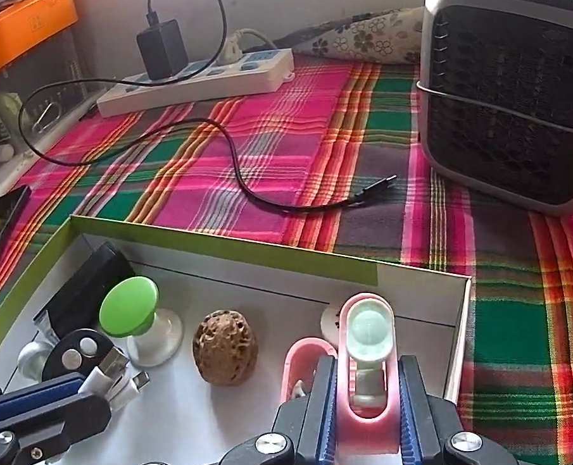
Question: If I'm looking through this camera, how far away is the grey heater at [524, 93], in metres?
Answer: The camera is 0.16 m from the grey heater at [524, 93].

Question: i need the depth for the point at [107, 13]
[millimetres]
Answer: 500 mm from the camera.

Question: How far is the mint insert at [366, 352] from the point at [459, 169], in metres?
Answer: 0.15 m or so.

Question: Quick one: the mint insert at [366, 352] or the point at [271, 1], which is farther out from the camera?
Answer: The point at [271, 1], it's more distant.

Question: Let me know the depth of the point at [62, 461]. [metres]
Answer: It's about 0.15 m away.

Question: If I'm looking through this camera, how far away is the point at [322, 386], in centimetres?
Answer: 10 cm, roughly.

